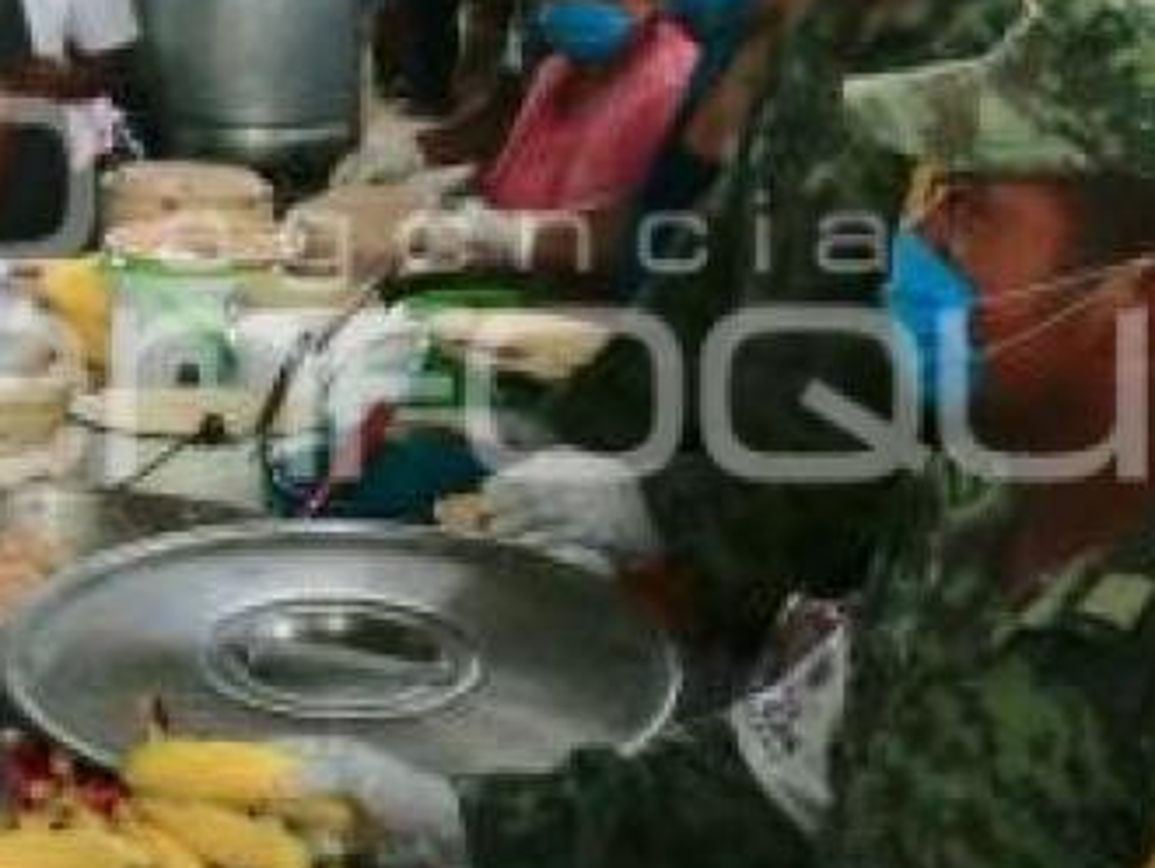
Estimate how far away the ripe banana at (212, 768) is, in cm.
234.2
